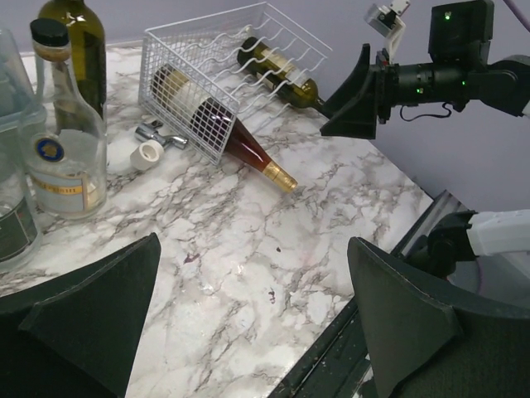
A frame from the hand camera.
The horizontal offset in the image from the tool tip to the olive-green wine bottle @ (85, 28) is 8.5 inches to the left.
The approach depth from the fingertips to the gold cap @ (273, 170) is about 13.4 inches.
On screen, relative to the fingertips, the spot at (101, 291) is lower.
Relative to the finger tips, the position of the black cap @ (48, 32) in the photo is higher.
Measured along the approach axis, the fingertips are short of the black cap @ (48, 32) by 8.2 inches.
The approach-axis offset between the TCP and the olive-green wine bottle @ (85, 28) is 13.1 inches.
